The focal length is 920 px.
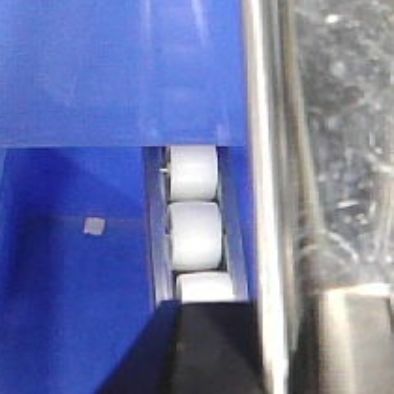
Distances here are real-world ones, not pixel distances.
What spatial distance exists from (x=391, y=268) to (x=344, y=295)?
0.04 metres

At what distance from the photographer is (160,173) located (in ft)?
1.87

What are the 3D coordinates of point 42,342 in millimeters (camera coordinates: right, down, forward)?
(-124, 116, 783)

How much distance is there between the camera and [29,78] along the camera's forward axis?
0.37 metres

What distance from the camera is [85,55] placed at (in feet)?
1.19

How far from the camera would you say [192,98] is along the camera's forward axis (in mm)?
394

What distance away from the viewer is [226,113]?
403mm

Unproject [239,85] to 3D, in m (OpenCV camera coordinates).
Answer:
(0.017, -0.047, 0.389)

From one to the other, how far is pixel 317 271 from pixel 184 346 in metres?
0.05

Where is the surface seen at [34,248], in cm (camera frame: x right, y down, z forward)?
(-14.9, 4.6, 88.1)

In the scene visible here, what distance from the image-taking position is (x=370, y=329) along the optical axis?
100mm

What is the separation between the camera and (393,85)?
0.15 metres

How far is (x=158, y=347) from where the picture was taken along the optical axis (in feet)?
0.34

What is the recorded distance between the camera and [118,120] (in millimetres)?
399

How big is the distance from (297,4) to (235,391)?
8.0cm

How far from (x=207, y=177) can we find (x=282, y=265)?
0.43 metres

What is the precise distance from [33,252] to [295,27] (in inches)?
29.28
